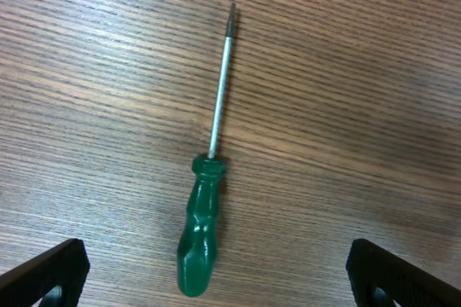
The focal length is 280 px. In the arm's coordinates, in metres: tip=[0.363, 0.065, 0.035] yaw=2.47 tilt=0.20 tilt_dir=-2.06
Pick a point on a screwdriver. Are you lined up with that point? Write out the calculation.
Screwdriver: at (197, 247)
Spot straight below the gripper: (220, 207)
Error right in the image ≈ -0.010 m
Error up in the image ≈ -0.018 m
Image right, in the arm's axes = (cos(yaw), sin(yaw)) = (cos(2.47), sin(2.47)) = (-0.783, 0.622)
Image up, in the arm's axes = (-sin(yaw), cos(yaw)) = (-0.622, -0.783)
Move = error right * image right + error up * image up = -0.010 * (-0.783, 0.622) + (-0.018) * (-0.622, -0.783) = (0.019, 0.008) m
New position = tip + move = (0.363, 0.065) + (0.019, 0.008) = (0.382, 0.073) m
Distance to move = sqrt(0.019^2 + 0.008^2) = 0.021 m
Lined up (within 0.02 m)? 0.021 >= 0.02, so no
